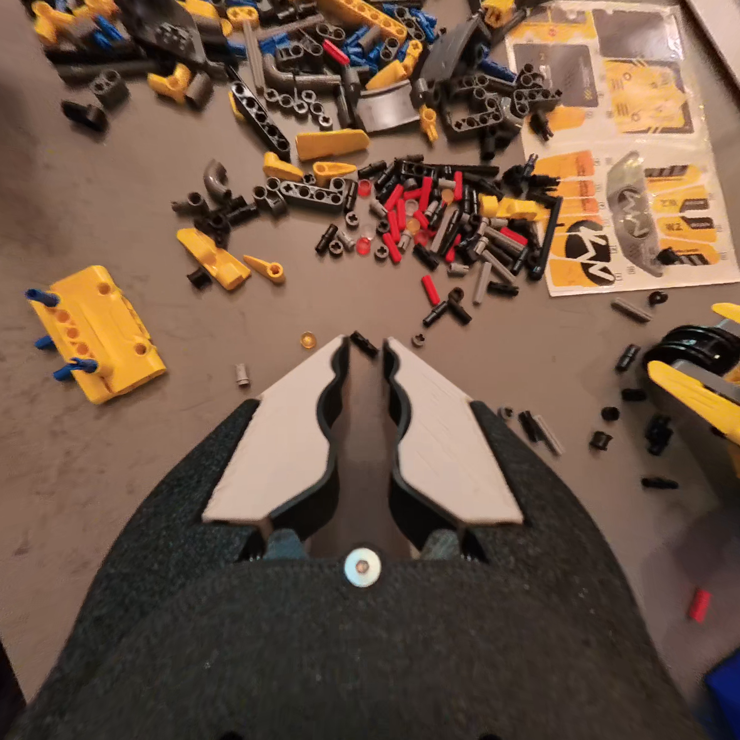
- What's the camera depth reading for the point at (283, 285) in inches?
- approx. 6.2 in
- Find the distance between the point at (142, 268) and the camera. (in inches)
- approx. 5.9 in
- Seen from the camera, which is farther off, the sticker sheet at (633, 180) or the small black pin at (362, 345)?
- the sticker sheet
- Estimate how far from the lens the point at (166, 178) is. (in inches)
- approx. 6.2 in
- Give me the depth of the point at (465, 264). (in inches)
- approx. 6.7 in
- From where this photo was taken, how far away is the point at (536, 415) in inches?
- approx. 6.4 in
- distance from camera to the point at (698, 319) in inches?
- approx. 7.3 in
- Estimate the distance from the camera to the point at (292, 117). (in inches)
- approx. 6.6 in
